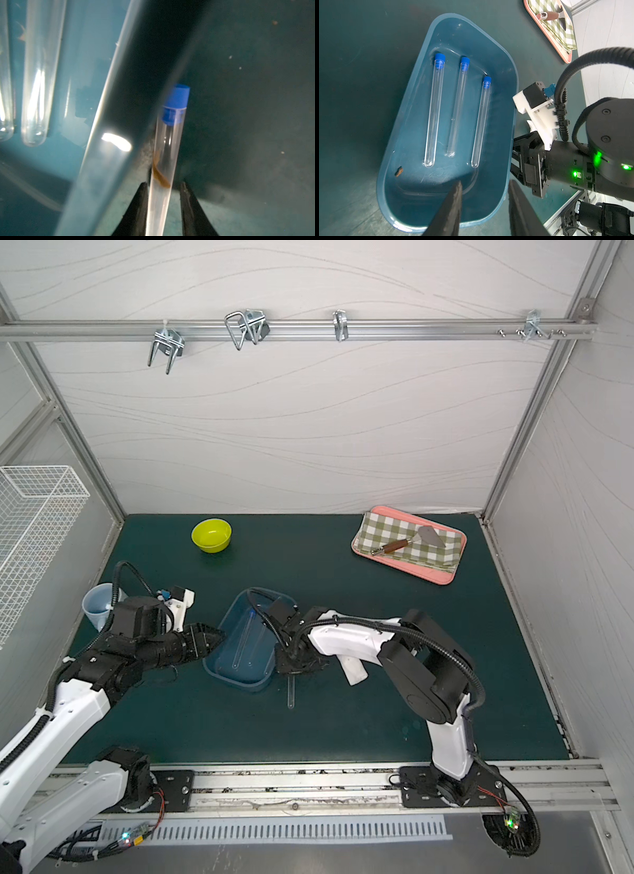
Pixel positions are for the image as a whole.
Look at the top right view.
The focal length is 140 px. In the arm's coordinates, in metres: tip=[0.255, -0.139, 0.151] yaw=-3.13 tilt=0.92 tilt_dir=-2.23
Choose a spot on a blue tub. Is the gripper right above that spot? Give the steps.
Blue tub: pixel (419, 185)
Going straight down, the gripper lands at: (422, 165)
Offset right in the image ≈ -0.002 m
Offset up in the image ≈ -0.024 m
Image right, in the arm's axes = (cos(yaw), sin(yaw)) = (cos(-3.13), sin(-3.13)) = (-1.000, -0.012)
Image up, in the arm's axes = (-sin(yaw), cos(yaw)) = (0.012, -1.000)
Move = offset right × image right + offset up × image up = -0.002 × (-1.000, -0.012) + (-0.024) × (0.012, -1.000) = (0.002, 0.024) m
New position = tip + move = (0.255, -0.139) + (0.002, 0.024) = (0.257, -0.115) m
Distance to move = √(0.002² + 0.024²) = 0.024 m
Lined up (within 0.02 m)? 0.024 ≥ 0.02, so no
